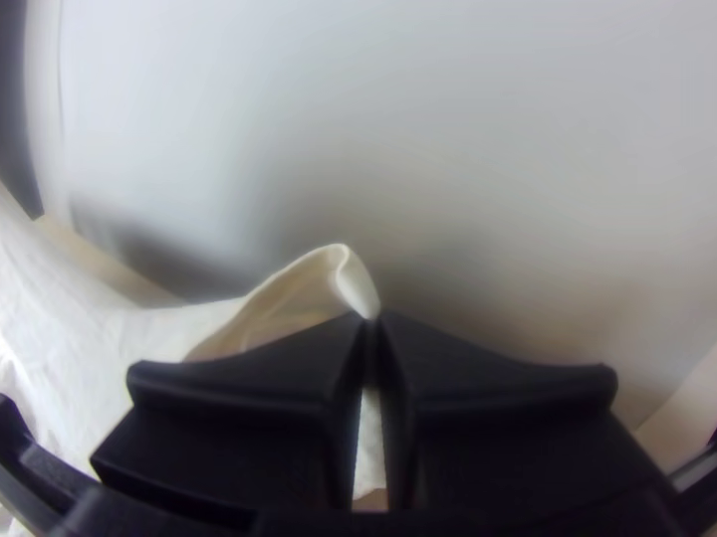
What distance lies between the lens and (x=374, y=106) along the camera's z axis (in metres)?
0.407

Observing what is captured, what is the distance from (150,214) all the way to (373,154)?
574 mm

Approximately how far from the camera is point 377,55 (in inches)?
14.41

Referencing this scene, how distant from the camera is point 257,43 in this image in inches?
15.89

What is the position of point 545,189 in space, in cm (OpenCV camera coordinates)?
(24.2, -9.8, 38.8)

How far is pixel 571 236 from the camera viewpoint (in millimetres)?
409

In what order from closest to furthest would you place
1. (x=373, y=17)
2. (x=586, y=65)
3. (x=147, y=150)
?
(x=586, y=65) → (x=373, y=17) → (x=147, y=150)

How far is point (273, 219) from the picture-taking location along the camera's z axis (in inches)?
22.21

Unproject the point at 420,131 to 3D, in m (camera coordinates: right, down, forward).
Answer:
(0.079, -0.173, 0.406)

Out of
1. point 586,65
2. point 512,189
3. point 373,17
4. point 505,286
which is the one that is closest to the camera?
point 586,65

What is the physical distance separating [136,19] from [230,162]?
39.8 centimetres

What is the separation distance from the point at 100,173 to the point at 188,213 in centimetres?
40.0

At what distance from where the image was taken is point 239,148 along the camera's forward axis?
51.4cm

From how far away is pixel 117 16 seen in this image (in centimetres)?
44.7

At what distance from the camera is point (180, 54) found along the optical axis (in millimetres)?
452

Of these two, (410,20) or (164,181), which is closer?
(410,20)

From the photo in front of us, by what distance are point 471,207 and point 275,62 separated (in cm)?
34.6

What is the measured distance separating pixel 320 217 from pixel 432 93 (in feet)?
0.834

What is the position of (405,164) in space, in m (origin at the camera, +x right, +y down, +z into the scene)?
(0.063, -0.138, 0.437)

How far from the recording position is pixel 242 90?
17.91 inches

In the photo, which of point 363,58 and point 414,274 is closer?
point 363,58

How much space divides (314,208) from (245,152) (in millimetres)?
149

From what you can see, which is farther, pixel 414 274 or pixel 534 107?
pixel 414 274
